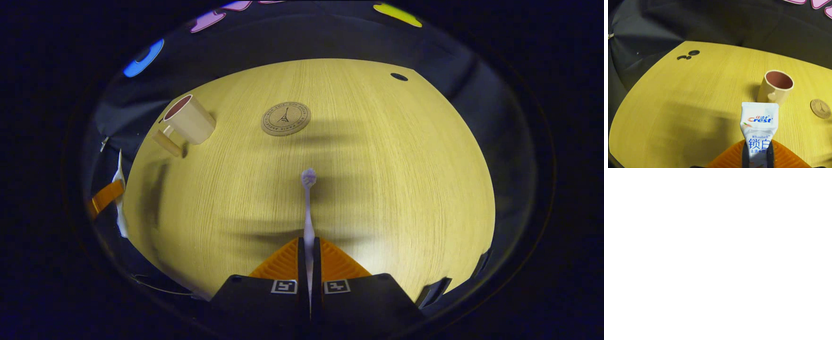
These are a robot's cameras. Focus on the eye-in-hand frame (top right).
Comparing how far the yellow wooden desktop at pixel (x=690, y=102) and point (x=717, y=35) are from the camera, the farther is point (x=717, y=35).
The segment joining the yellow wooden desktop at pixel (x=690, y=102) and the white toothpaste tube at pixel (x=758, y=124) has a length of twenty-five centimetres.
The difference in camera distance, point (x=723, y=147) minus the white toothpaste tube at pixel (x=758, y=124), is eleven centimetres.
